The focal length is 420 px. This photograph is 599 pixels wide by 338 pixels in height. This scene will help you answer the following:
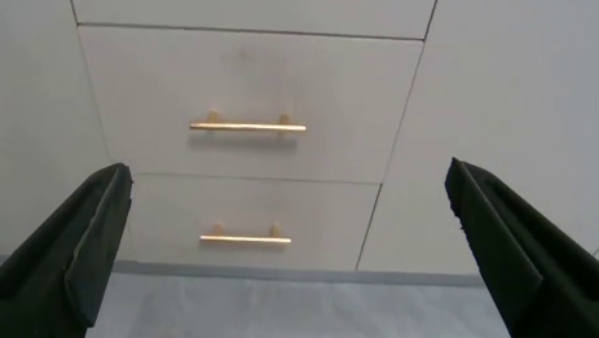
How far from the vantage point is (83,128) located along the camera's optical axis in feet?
1.947

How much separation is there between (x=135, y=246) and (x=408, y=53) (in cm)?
59.4

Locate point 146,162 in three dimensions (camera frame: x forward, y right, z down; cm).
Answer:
(64.3, -23.9, -1.0)

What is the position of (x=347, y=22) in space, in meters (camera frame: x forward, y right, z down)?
(0.520, 0.056, -0.175)

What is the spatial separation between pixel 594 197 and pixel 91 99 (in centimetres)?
82.1

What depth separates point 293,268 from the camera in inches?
33.82

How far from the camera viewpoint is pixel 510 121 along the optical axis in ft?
2.126

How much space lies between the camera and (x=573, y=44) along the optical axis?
1.865 feet

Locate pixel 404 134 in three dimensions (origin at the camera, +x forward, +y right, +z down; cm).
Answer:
(64.8, 15.4, -5.1)

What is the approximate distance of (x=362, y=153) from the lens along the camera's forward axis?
66.8 centimetres

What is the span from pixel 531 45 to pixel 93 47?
55.0 cm

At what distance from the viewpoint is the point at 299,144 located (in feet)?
2.108

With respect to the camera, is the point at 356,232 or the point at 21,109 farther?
the point at 356,232

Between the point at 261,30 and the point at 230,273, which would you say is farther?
the point at 230,273

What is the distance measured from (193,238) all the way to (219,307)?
5.51 inches

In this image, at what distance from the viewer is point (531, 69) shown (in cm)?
58.9

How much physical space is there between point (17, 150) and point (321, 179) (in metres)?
0.480

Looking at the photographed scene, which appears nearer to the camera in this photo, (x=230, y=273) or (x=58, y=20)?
(x=58, y=20)

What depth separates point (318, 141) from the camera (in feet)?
2.104

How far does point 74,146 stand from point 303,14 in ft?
1.288

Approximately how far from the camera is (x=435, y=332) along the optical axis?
81.0 centimetres
